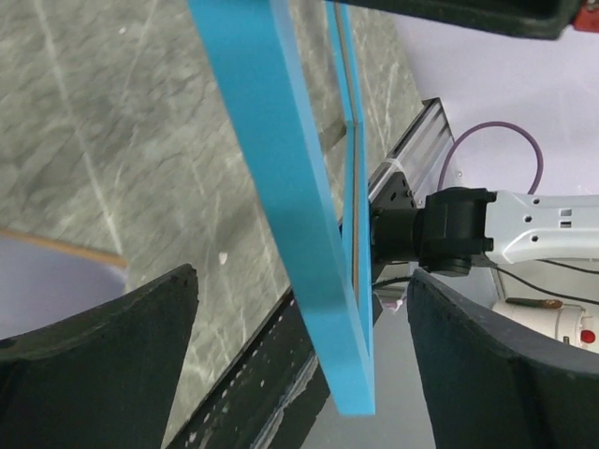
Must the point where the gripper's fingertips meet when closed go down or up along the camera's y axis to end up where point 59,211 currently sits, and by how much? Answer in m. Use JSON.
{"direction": "up", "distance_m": 0.026}

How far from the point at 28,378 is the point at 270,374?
33.0 cm

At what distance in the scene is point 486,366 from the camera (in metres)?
0.079

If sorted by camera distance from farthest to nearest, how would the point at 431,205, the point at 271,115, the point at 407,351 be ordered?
the point at 407,351 → the point at 431,205 → the point at 271,115

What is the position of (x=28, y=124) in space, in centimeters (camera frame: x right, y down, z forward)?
(-16.0, -5.9, 24.5)

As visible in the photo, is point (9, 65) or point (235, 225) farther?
point (235, 225)

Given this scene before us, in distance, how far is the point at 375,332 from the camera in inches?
19.54

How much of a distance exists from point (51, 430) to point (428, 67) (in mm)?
670

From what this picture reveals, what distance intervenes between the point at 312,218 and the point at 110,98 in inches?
8.43

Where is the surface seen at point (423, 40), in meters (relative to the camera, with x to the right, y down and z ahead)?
(0.188, -0.278, 0.602)

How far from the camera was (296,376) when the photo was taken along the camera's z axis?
395mm

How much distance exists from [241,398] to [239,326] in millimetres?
62

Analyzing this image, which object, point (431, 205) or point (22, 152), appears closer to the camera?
point (22, 152)

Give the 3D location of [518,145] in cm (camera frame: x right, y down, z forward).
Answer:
(35.1, -12.7, 63.0)

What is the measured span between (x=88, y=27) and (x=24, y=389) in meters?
0.276

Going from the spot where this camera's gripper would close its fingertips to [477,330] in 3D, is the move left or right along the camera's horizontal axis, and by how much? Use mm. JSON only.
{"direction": "right", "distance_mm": 38}

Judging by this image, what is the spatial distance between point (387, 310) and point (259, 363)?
0.704 ft

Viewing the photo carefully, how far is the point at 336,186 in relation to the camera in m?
0.451

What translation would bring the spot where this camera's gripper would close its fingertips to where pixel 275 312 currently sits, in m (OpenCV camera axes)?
(-0.023, 0.065, 0.234)

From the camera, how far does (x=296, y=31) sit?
0.414 m

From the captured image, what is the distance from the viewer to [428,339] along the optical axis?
12.1cm

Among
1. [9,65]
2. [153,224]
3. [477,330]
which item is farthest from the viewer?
[153,224]

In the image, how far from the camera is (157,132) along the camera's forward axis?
0.303 m

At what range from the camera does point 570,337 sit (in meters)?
0.692

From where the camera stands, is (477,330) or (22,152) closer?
(477,330)

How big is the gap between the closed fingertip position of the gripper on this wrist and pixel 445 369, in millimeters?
62

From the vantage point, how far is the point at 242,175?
35.9 centimetres
